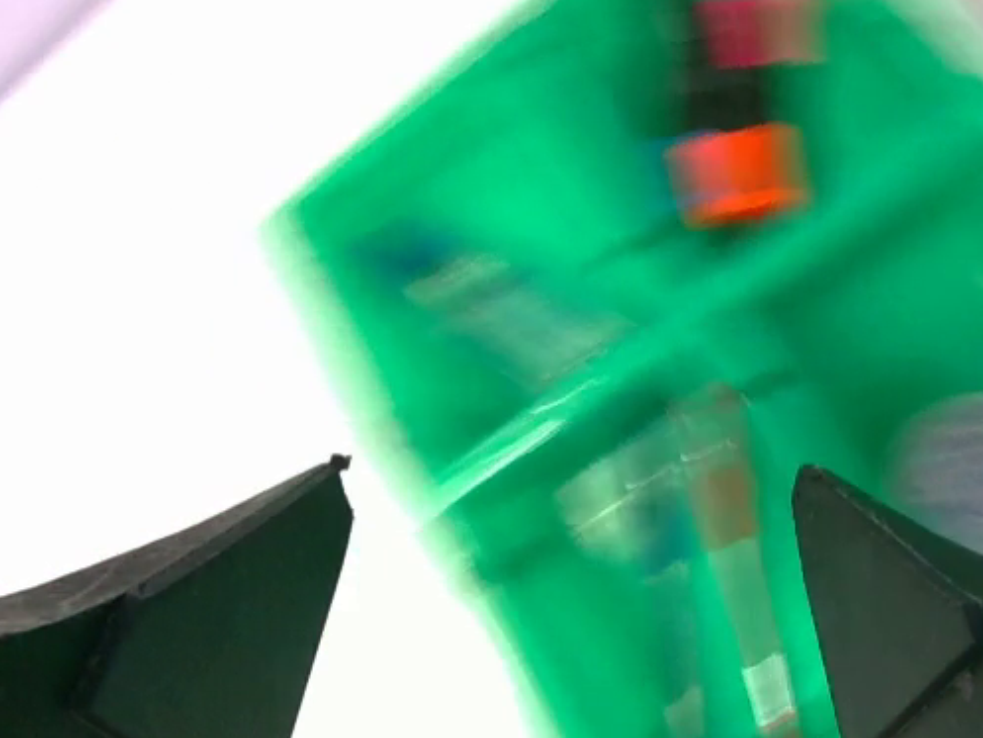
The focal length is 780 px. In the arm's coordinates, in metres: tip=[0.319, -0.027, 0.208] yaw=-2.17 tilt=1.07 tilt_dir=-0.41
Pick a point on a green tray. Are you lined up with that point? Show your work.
Green tray: pixel (970, 252)
Where the gripper would land if lowered vertically: (733, 500)
Gap right in the image ~ 0.097 m
Gap up in the image ~ 0.098 m
Image right, in the arm's axes = (cos(yaw), sin(yaw)) = (cos(-2.17), sin(-2.17)) = (-0.564, -0.826)
Image up, in the arm's axes = (-sin(yaw), cos(yaw)) = (0.826, -0.564)
Move = gap right * image right + gap up * image up = 0.097 * (-0.564, -0.826) + 0.098 * (0.826, -0.564) = (0.026, -0.135) m
Target = tip + move = (0.319, -0.027) + (0.026, -0.135) = (0.345, -0.162) m
Distance to move = sqrt(0.026**2 + (-0.135)**2) = 0.137 m
Lined up (within 0.02 m)? 0.137 >= 0.02, so no
